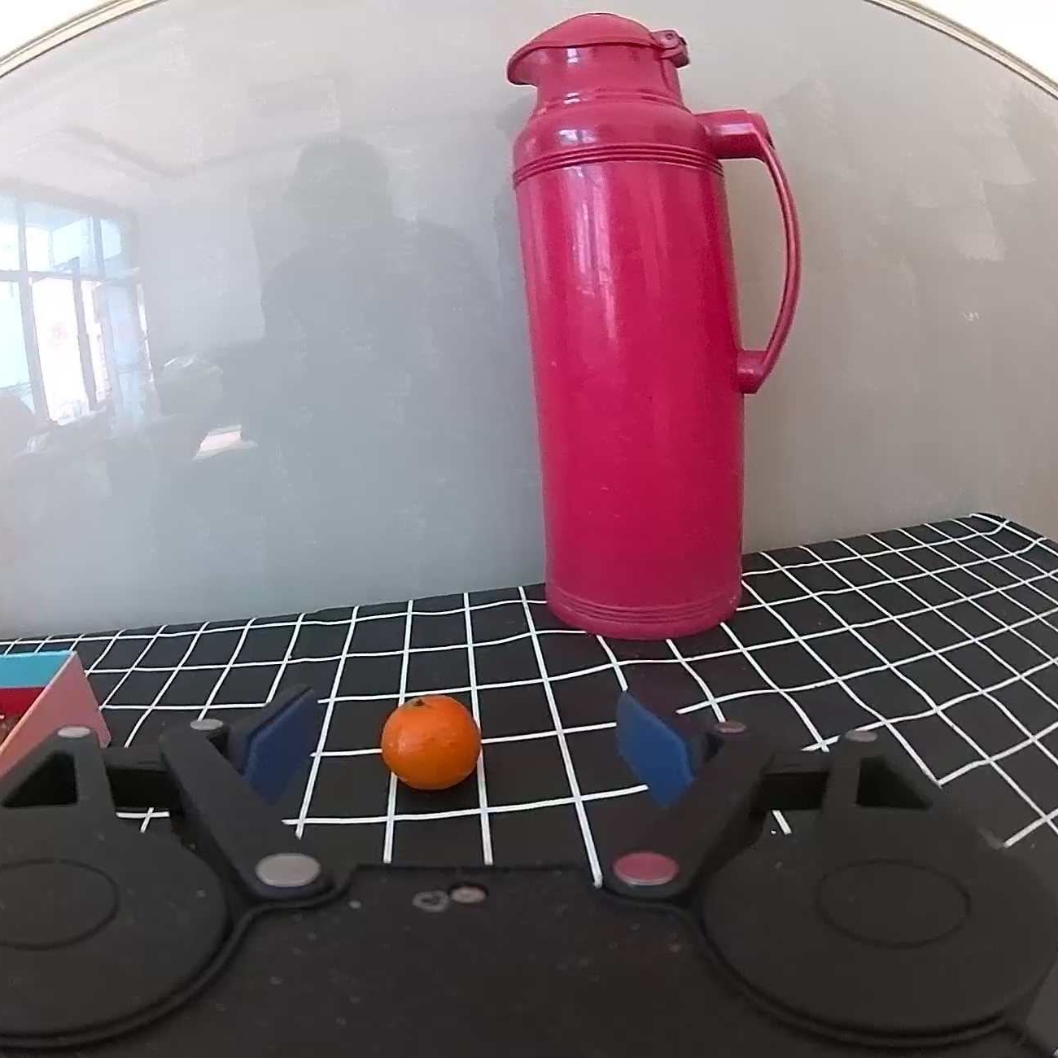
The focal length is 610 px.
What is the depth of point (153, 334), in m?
0.390
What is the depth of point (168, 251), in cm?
37.0
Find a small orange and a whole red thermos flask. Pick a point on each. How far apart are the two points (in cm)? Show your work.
Small orange: pixel (431, 736), depth ≈ 23.6 cm
Whole red thermos flask: pixel (644, 369), depth ≈ 30.3 cm
Gap in the image plane ≈ 20.3 cm
Depth gap = 30.3 - 23.6 = 6.7 cm
Total distance = sqrt(gap in the image plane^2 + depth gap^2) = sqrt(20.3^2 + 6.7^2) = 21.4 cm
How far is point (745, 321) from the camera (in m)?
0.403
